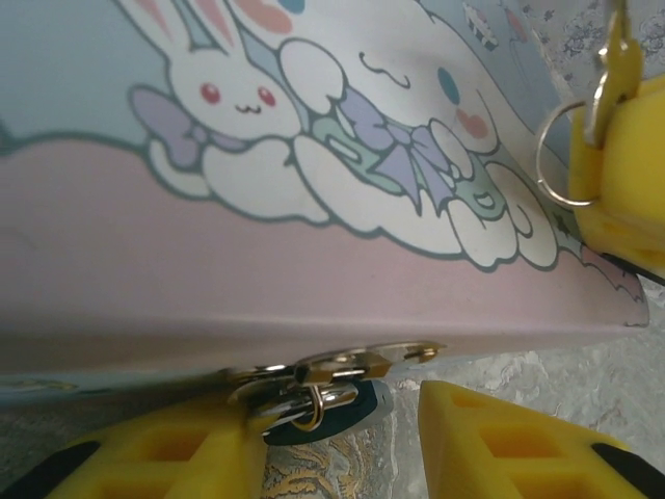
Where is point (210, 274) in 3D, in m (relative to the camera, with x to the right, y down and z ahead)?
(-0.012, 0.002, 0.040)

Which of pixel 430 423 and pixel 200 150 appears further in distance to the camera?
pixel 430 423

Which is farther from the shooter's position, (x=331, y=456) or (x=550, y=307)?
(x=331, y=456)

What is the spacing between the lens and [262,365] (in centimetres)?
6.3

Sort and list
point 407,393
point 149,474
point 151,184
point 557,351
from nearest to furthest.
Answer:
1. point 151,184
2. point 149,474
3. point 407,393
4. point 557,351

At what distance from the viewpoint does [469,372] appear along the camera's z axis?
0.556ft

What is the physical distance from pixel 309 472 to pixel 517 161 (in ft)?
0.31

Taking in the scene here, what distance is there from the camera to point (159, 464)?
0.06 metres

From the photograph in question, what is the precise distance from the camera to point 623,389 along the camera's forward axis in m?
0.26

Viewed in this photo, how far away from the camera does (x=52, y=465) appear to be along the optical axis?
0.193ft

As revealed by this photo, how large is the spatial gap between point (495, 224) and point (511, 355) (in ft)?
0.47

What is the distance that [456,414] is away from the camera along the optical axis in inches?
2.87

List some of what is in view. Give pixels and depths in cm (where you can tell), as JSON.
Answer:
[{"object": "padlock", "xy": [312, 400], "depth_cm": 7.1}, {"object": "key", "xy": [608, 62]}, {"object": "hasp", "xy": [352, 364], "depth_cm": 6.8}, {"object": "tin", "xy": [312, 270], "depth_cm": 4.7}]

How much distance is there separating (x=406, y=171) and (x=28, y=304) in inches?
1.94

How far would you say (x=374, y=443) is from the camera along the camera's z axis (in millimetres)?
126

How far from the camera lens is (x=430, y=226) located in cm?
6.1

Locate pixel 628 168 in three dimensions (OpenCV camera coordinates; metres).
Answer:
(0.040, -0.011, 0.054)
